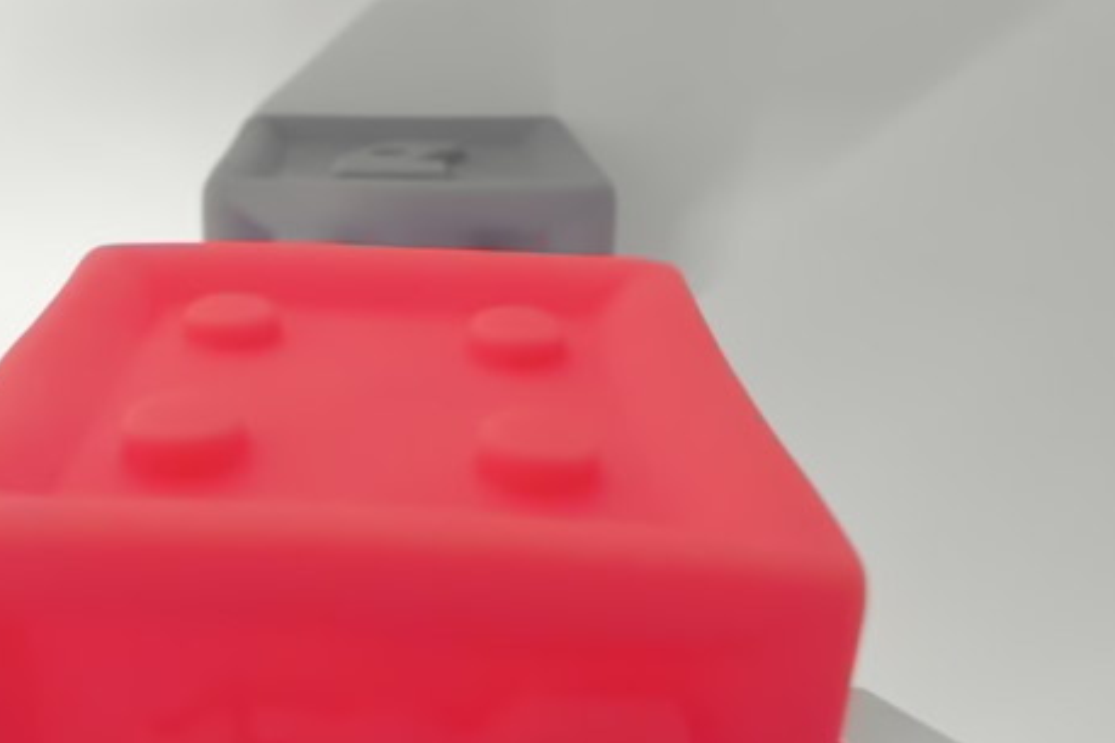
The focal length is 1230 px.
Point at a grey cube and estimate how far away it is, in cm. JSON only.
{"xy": [496, 183], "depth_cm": 16.2}
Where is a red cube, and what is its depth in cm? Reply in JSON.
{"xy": [312, 552], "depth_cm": 6.7}
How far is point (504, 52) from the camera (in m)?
0.205
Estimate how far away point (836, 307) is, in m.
0.218
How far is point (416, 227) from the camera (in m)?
0.163
